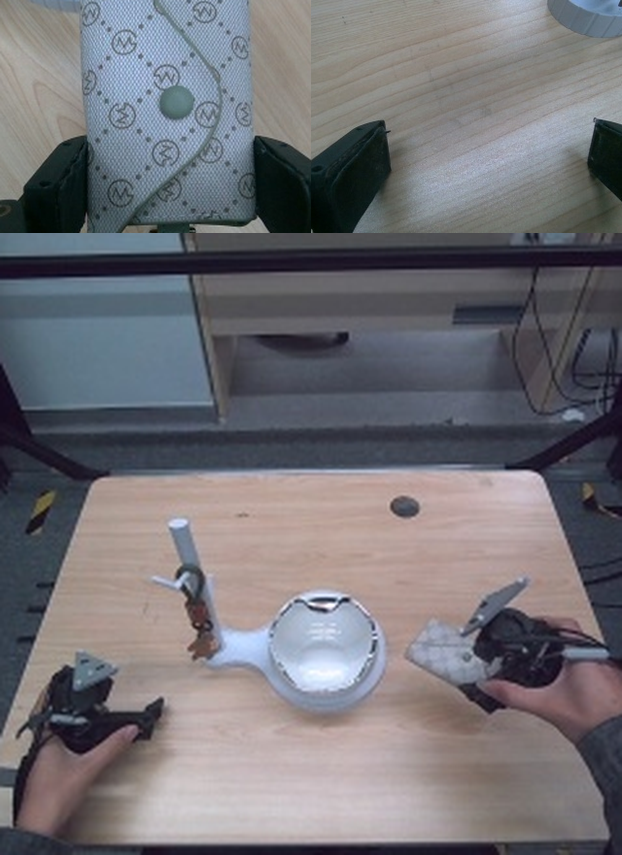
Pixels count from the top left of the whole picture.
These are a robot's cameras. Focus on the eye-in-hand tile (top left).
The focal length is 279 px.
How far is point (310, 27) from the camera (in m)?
0.219
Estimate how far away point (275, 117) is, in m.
0.210
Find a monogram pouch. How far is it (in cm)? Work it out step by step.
Position in the image: (168, 104)
Edges: (85, 114), (252, 109)
Size in pixels = √((252 - 85)² + (114 - 109)²) = 167 px
True size ≈ 5.2 cm
Distance from the camera = focal length × true size / size in pixels = 279 × 5.2 / 167 = 8.7 cm
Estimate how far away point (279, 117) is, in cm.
21.0
